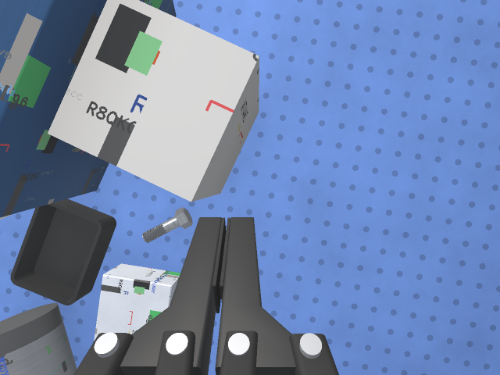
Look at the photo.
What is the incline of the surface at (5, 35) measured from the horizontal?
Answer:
roughly 11°
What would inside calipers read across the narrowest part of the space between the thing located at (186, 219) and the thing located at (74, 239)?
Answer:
roughly 28 millimeters
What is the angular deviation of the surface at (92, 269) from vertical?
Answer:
roughly 0°
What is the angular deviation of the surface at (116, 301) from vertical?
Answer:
roughly 90°
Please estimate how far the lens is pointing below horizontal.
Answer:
roughly 88°
